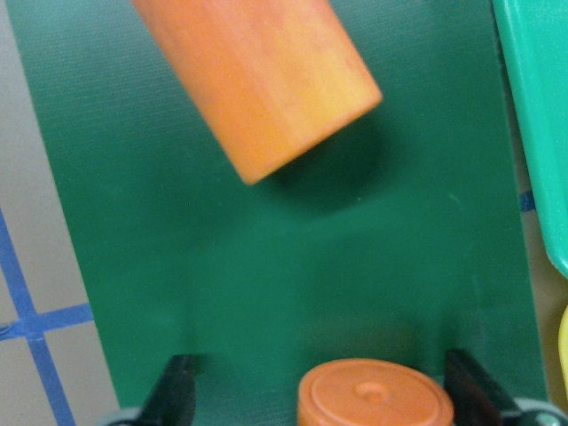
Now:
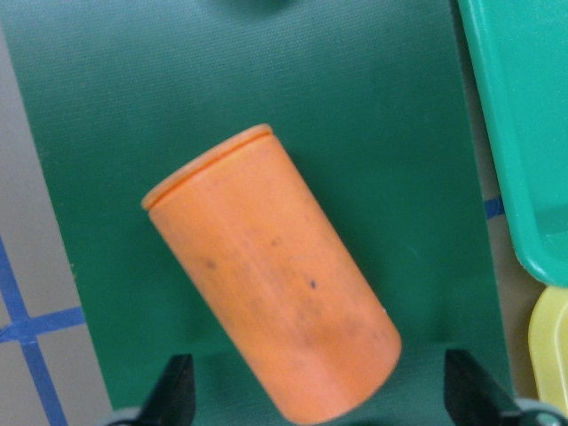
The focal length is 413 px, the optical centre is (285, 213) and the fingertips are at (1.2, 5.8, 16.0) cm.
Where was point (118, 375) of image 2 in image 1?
[124, 375]
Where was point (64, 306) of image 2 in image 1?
[72, 303]
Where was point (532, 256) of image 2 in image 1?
[565, 254]
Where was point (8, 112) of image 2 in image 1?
[15, 101]
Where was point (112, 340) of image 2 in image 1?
[119, 338]
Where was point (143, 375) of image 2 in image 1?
[146, 375]
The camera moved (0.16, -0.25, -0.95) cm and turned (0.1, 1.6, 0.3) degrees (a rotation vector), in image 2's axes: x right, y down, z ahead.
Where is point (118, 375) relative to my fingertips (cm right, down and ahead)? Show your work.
Match in image 1: (124, 375)
Lens distortion: small
Without the rotation = (124, 375) rotated by (-0.1, -1.6, -0.3) degrees = (111, 379)
Disparity in x = 111 - 118 = -7 px, too small to triangulate
Depth by eye ≈ 15.2 cm
Right of the camera = (x - centre x) · depth / focal length = (118 - 285) · 15.2 / 413 = -6.1 cm
Down from the camera = (y - centre y) · depth / focal length = (375 - 213) · 15.2 / 413 = 6.0 cm
From the fingertips = (right, down, depth) - fingertips = (-6.1, 6.0, 15.2) - (1.2, 5.8, 16.0) = (-7.3, 0.2, -0.8) cm
Between the fingers? no
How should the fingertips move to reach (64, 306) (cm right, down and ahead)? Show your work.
Match in image 1: (72, 303)
Lens distortion: small
Without the rotation = (72, 303) rotated by (-0.1, -1.6, -0.3) degrees = (58, 306)
Disparity in x = 58 - 64 = -6 px, too small to triangulate
Depth by eye ≈ 22.2 cm
Right of the camera = (x - centre x) · depth / focal length = (64 - 285) · 22.2 / 413 = -11.9 cm
Down from the camera = (y - centre y) · depth / focal length = (306 - 213) · 22.2 / 413 = 5.0 cm
From the fingertips = (right, down, depth) - fingertips = (-11.9, 5.0, 22.2) - (1.2, 5.8, 16.0) = (-13.1, -0.8, 6.2) cm
Between the fingers? no
